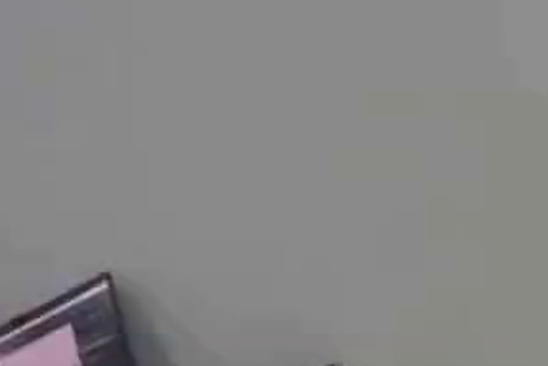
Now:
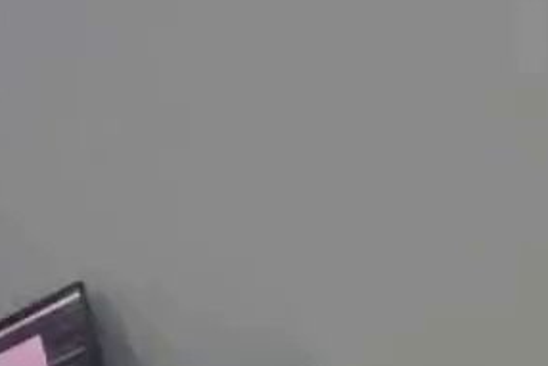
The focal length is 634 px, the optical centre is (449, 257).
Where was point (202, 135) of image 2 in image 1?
[223, 129]
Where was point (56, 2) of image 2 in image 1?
[82, 2]
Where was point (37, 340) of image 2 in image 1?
[68, 328]
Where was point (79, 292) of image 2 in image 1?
[107, 282]
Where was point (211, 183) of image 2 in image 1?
[233, 175]
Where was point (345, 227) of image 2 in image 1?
[363, 217]
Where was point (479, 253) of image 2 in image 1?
[494, 242]
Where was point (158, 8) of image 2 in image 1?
[180, 6]
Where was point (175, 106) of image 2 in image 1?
[197, 101]
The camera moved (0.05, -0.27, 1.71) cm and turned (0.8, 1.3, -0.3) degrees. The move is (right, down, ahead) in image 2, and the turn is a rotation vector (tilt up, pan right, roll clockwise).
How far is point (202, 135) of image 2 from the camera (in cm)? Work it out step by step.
Match in image 1: (223, 129)
Lens distortion: small
With the camera's turn undone = (223, 129) rotated by (-0.8, -1.3, 0.3) degrees = (208, 136)
Disparity in x = 208 − 202 = 6 px, too small to triangulate
Depth by eye ≈ 68.7 cm
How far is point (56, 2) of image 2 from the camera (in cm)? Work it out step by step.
Match in image 1: (82, 2)
Lens distortion: small
With the camera's turn undone = (82, 2) rotated by (-0.8, -1.3, 0.3) degrees = (66, 7)
Disparity in x = 66 − 56 = 10 px
Pixels from centre = 66 − 449 = -383 px
Depth = (focal length × move right − pixels from centre × move ahead) / disparity = (634 × 0.05 − (-383) × 1.71) / 10 = (31.7 − (-654.93)) / 10 = 686.63 / 10 = 68.7 cm
